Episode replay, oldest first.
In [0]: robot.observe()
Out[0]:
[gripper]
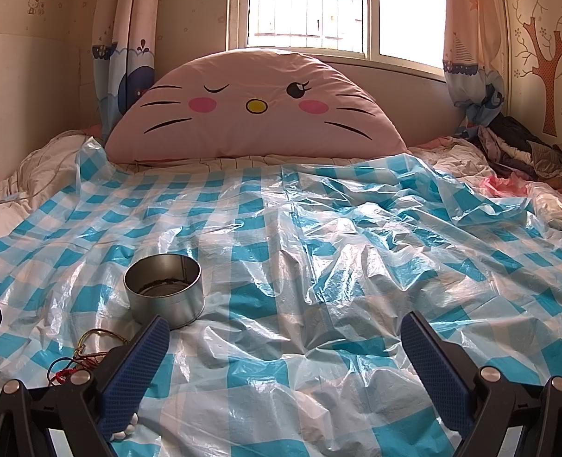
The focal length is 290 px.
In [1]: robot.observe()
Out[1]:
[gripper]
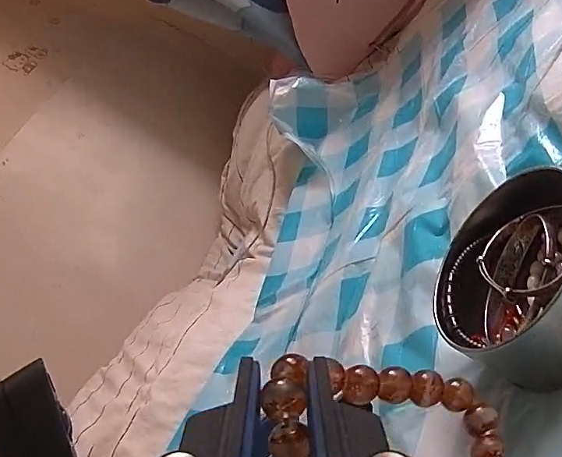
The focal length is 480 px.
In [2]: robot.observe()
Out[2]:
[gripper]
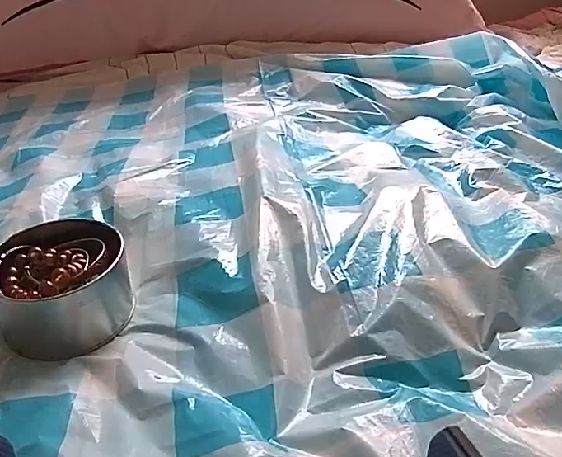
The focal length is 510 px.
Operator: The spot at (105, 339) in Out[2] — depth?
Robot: It's 30.4 cm away.
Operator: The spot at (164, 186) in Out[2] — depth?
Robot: It's about 45.6 cm away.
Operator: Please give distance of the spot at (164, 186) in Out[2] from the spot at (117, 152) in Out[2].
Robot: About 14.8 cm apart.
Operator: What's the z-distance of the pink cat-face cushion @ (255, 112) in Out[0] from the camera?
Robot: The camera is 92.3 cm from the pink cat-face cushion @ (255, 112) in Out[0].
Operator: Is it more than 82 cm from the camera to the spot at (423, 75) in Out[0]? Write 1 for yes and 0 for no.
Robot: 1
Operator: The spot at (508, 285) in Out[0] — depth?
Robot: I'd say 28.8 cm.
